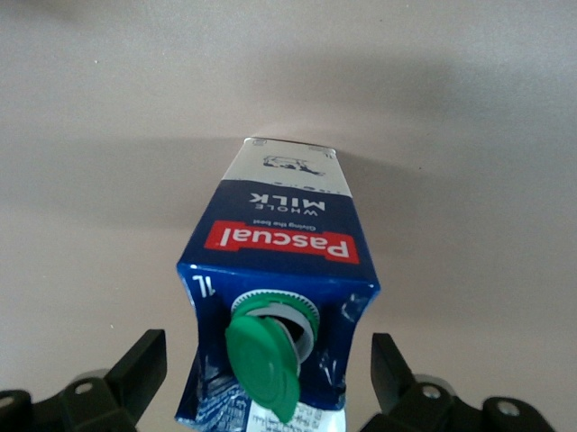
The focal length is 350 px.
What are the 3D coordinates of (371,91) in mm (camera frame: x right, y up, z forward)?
(62, 99, 268)

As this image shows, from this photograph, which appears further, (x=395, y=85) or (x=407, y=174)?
(x=407, y=174)

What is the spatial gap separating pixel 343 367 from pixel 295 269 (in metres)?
0.041

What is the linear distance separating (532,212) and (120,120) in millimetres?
363

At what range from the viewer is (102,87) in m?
0.269

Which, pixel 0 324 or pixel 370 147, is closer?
pixel 370 147

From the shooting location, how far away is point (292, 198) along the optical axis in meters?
0.174

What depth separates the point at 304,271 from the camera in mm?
118

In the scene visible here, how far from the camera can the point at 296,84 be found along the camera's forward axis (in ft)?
0.875

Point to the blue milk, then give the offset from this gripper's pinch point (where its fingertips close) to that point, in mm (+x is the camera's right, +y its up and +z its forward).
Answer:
[279, 298], offset (7, 36, -49)

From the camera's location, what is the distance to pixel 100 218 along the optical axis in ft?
1.045

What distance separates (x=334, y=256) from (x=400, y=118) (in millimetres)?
190

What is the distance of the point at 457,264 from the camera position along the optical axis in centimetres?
33.6

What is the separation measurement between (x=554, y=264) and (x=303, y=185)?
29.2 cm

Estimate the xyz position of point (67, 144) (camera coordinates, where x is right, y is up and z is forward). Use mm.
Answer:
(-187, 63, 289)

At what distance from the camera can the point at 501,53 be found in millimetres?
256

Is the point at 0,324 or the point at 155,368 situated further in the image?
the point at 0,324

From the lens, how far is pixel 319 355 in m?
0.125
